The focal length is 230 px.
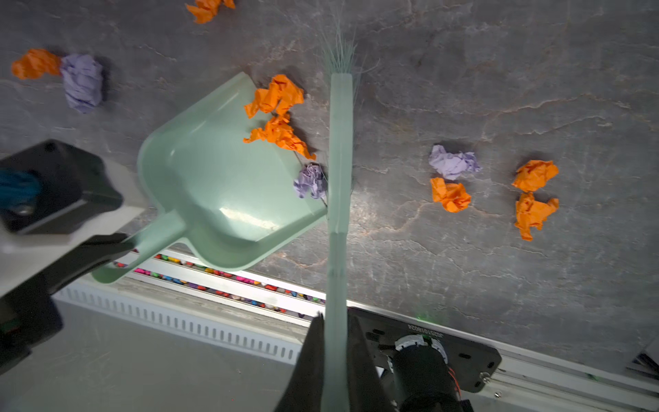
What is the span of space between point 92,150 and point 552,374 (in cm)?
59.7

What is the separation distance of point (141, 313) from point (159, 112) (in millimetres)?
266

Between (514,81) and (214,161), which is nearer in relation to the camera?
(514,81)

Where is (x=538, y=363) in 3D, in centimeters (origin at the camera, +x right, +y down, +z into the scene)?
(25.6, 19.3, 28.9)

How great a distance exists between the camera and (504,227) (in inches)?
9.22

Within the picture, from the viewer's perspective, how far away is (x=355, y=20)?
187mm

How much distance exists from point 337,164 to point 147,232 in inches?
8.44

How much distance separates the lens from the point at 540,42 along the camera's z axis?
182 millimetres

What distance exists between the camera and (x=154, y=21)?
7.89 inches

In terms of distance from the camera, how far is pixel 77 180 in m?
0.102

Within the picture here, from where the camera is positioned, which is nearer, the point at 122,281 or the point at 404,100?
the point at 404,100

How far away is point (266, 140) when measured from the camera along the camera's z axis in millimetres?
221

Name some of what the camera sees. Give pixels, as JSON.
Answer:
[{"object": "mint-green brush", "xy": [340, 160]}]

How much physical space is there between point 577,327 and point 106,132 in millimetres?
555

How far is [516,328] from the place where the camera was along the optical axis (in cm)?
27.4

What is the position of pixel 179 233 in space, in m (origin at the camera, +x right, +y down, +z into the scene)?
(-0.146, 0.031, 0.219)

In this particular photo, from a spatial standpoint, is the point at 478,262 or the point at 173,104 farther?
the point at 478,262

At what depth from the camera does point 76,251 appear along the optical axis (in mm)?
165
